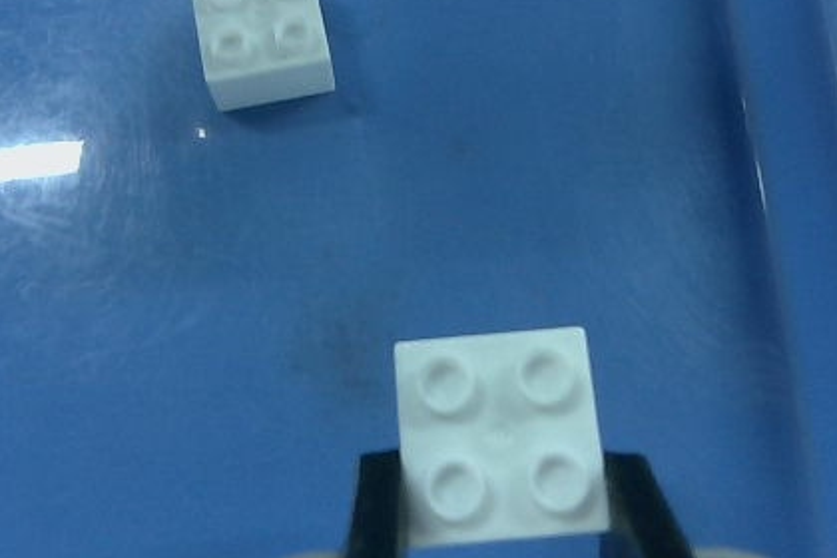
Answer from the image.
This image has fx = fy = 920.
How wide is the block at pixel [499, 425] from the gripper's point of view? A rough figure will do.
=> I'd say 3 centimetres.
